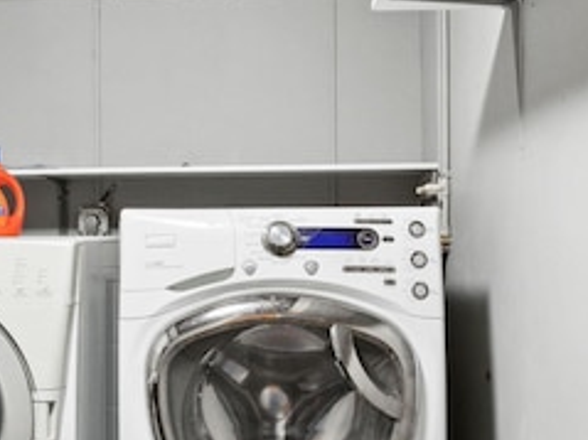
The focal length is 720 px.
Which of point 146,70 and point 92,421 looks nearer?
point 92,421

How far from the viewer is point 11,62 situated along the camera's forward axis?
2.57 m

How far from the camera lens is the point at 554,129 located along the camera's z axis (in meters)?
1.33

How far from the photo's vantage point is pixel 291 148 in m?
2.61

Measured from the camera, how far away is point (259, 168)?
7.60ft

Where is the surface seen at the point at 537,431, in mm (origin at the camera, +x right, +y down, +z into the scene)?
(457, 405, 1407)

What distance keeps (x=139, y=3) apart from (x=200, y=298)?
4.84 feet

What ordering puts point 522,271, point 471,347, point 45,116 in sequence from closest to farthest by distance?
point 522,271
point 471,347
point 45,116

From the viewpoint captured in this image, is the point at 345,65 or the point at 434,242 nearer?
the point at 434,242

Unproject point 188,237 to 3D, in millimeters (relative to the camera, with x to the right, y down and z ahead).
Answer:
(-237, 39, 1555)

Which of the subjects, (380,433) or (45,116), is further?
(45,116)

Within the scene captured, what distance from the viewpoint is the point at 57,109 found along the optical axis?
8.43ft

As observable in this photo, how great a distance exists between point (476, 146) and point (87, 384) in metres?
1.13

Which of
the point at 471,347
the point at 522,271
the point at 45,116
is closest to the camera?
the point at 522,271

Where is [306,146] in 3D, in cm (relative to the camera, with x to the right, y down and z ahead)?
(3, -27, 262)

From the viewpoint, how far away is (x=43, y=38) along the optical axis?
8.48 ft

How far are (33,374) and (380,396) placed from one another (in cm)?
77

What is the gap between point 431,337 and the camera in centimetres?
155

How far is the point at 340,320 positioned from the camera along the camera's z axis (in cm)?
154

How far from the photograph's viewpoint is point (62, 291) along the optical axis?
1576mm

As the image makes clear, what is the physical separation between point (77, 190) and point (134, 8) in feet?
2.29

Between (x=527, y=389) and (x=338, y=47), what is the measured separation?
1.54 m

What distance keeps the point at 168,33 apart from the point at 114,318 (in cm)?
115
